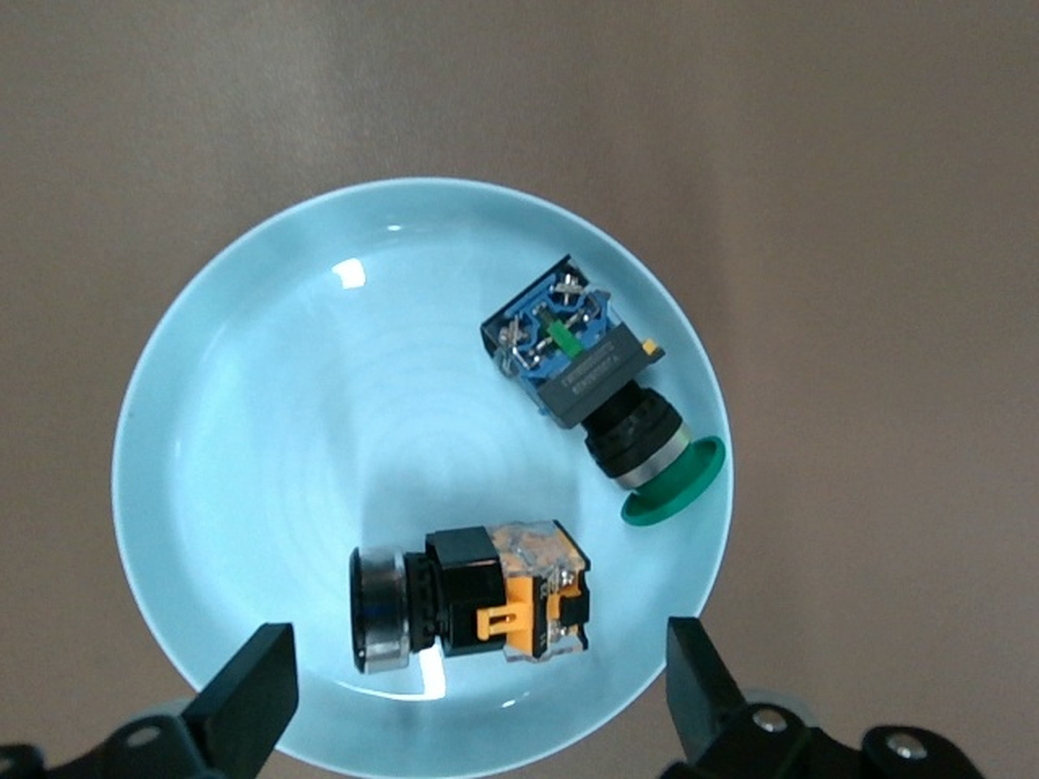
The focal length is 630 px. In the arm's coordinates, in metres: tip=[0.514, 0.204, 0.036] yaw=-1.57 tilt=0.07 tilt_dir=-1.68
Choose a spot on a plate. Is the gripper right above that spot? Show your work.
Plate: at (195, 374)
Where the gripper would land: (485, 624)
Gap right in the picture: about -0.085 m
Gap up in the picture: about 0.068 m
Picture right, in the arm's axes = (cos(yaw), sin(yaw)) = (cos(-1.57), sin(-1.57)) = (0.001, -1.000)
Picture up, in the arm's axes = (-sin(yaw), cos(yaw)) = (1.000, 0.001)
Move = gap right * picture right + gap up * picture up = -0.085 * (0.001, -1.000) + 0.068 * (1.000, 0.001) = (0.068, 0.085) m
Goal = tip + move = (0.514, 0.204) + (0.068, 0.085) = (0.582, 0.289) m
Distance to move = sqrt(0.068^2 + 0.085^2) = 0.109 m
Lined up (within 0.02 m)? 0.109 >= 0.02, so no
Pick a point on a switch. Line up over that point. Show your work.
Switch: at (486, 593)
Where the gripper would land: (485, 624)
Gap right in the picture: about 0.001 m
Gap up in the picture: about 0.008 m
Picture right, in the arm's axes = (cos(yaw), sin(yaw)) = (cos(-1.57), sin(-1.57)) = (0.001, -1.000)
Picture up, in the arm's axes = (-sin(yaw), cos(yaw)) = (1.000, 0.001)
Move = gap right * picture right + gap up * picture up = 0.001 * (0.001, -1.000) + 0.008 * (1.000, 0.001) = (0.008, -0.001) m
Goal = tip + move = (0.514, 0.204) + (0.008, -0.001) = (0.522, 0.203) m
Distance to move = sqrt(0.008^2 + (-0.001)^2) = 0.008 m
Lined up before moving (within 0.02 m)? 0.008 < 0.02, so yes
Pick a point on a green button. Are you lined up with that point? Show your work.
Green button: at (575, 364)
Where the gripper would land: (485, 624)
Gap right in the picture: about 0.027 m
Gap up in the picture: about 0.069 m
Picture right, in the arm's axes = (cos(yaw), sin(yaw)) = (cos(-1.57), sin(-1.57)) = (0.001, -1.000)
Picture up, in the arm's axes = (-sin(yaw), cos(yaw)) = (1.000, 0.001)
Move = gap right * picture right + gap up * picture up = 0.027 * (0.001, -1.000) + 0.069 * (1.000, 0.001) = (0.069, -0.027) m
Goal = tip + move = (0.514, 0.204) + (0.069, -0.027) = (0.583, 0.177) m
Distance to move = sqrt(0.069^2 + (-0.027)^2) = 0.074 m
Lined up (within 0.02 m)? 0.074 >= 0.02, so no
